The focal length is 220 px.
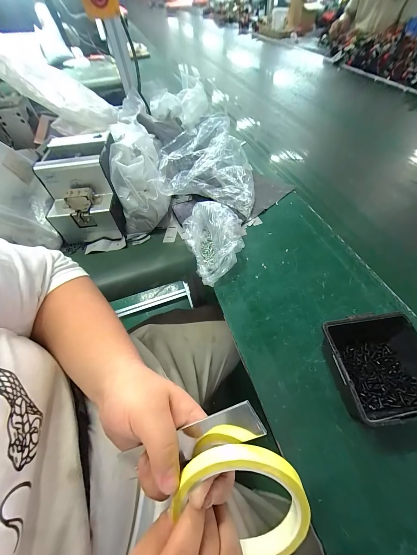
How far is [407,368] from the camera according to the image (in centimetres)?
30.4

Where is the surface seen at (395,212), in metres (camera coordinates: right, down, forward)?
(0.895, -0.311, 1.075)

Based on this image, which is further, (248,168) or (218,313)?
(248,168)

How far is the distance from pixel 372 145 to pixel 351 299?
101.9cm

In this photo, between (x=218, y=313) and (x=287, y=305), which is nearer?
(x=287, y=305)

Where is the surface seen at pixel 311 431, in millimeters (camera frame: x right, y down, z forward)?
(129, 193, 282)

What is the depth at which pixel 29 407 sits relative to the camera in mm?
195

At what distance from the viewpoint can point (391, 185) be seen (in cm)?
103.4

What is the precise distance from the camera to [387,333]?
1.088 feet

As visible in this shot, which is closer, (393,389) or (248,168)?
(393,389)

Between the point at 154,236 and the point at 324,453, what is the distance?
0.456m

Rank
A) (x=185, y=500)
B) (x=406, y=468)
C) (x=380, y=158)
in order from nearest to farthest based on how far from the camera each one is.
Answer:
1. (x=185, y=500)
2. (x=406, y=468)
3. (x=380, y=158)

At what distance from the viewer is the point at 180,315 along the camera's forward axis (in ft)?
1.795

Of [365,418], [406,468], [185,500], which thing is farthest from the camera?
[406,468]

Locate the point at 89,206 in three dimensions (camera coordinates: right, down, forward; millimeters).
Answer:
(-232, -137, 436)

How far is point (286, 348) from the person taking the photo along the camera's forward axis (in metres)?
0.344

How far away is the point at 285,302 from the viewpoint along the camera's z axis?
1.271ft

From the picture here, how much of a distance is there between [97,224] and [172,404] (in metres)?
0.397

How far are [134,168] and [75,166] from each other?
109 millimetres

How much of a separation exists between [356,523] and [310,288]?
0.293 m

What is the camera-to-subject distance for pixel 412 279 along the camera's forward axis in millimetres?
1095

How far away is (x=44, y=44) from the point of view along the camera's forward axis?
1741 millimetres

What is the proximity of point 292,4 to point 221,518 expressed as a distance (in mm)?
2724
